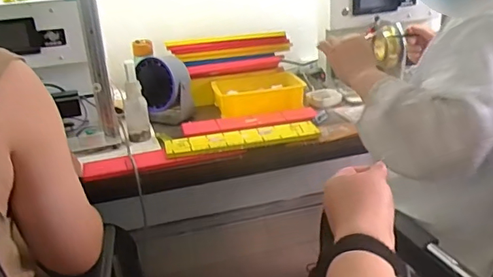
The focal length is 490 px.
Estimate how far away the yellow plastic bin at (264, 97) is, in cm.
135.5
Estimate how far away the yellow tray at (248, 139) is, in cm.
111.1
